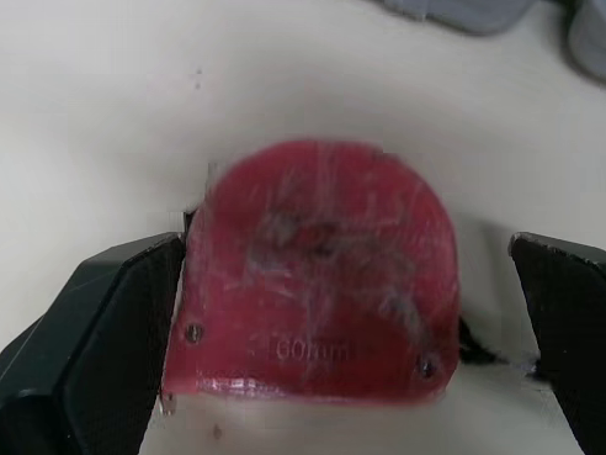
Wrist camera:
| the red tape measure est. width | 0.054 metres |
